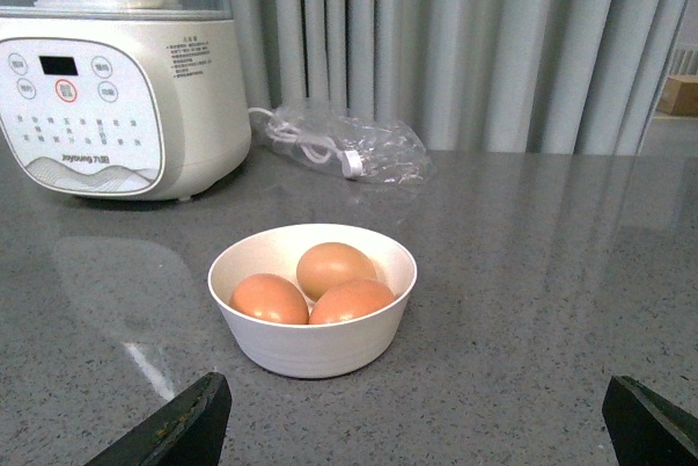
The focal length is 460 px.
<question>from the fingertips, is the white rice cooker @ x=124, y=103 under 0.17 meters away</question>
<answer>nope</answer>
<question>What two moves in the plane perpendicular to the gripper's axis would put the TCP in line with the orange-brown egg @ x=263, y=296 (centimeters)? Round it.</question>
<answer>left: 7, then down: 6</answer>
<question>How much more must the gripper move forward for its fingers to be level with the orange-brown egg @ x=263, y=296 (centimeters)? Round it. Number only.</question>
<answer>13</answer>
